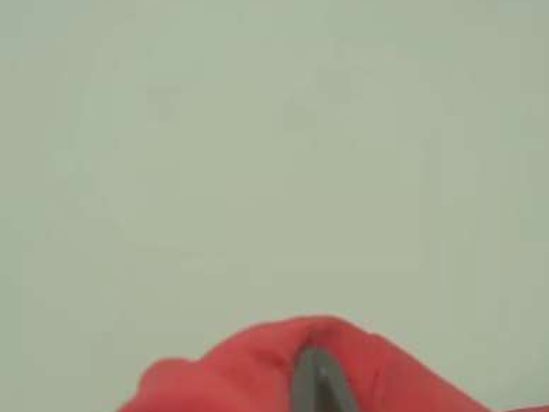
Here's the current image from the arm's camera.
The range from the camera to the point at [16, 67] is 58.9 centimeters.
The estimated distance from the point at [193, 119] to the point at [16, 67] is 14.3 centimeters.
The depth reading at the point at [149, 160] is 59.9 centimeters.
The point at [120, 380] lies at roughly 61.4 centimeters from the camera.
